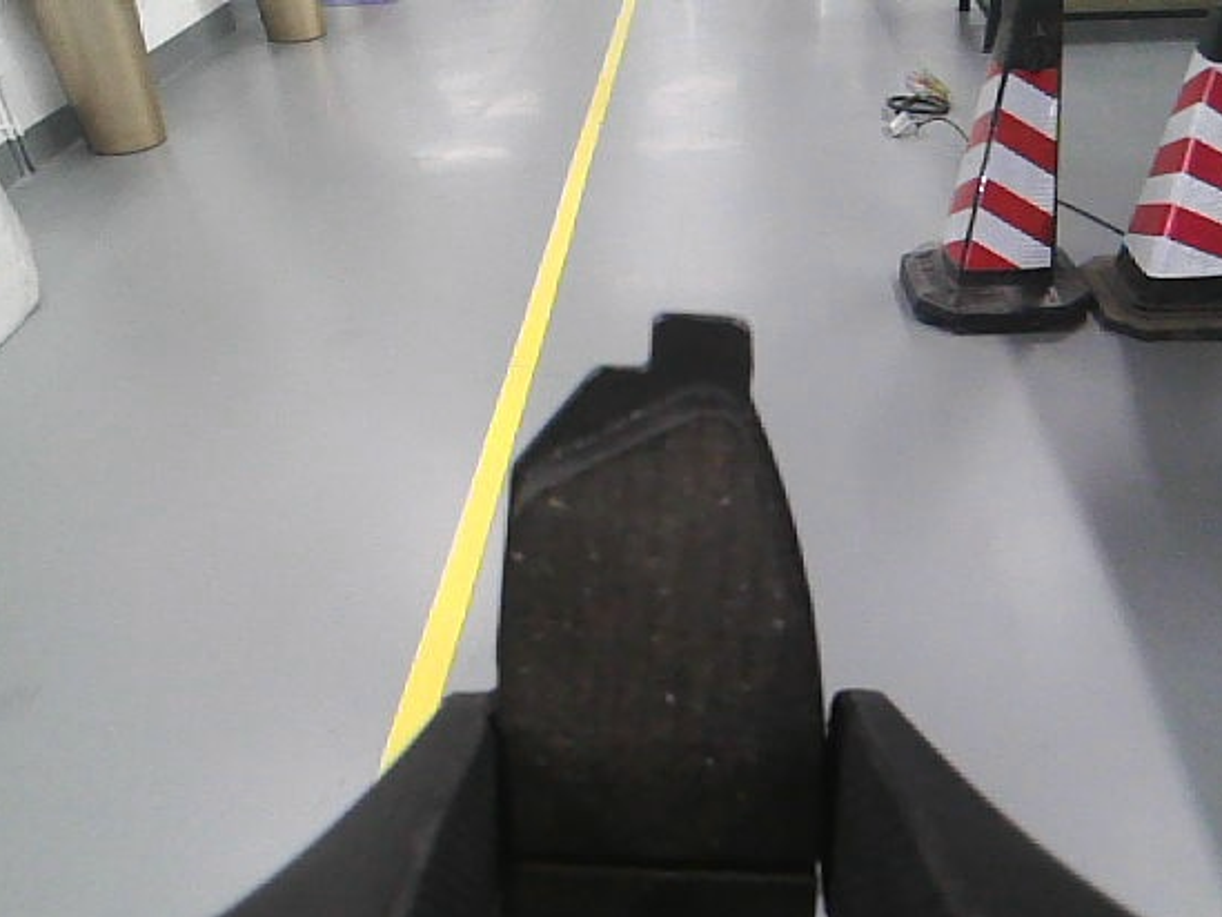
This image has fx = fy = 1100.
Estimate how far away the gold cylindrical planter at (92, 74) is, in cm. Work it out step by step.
Physical span ~ 24.6 cm
Endpoints: (61, 82), (145, 61)
Apparent span = sqrt((145 - 61)**2 + (82 - 61)**2) = 87 px
Depth = focal length * physical span / apparent span = 1100 * 24.6 / 87 = 311.0 cm
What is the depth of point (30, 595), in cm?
173.7
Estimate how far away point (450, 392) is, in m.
2.181
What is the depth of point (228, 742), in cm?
146.6
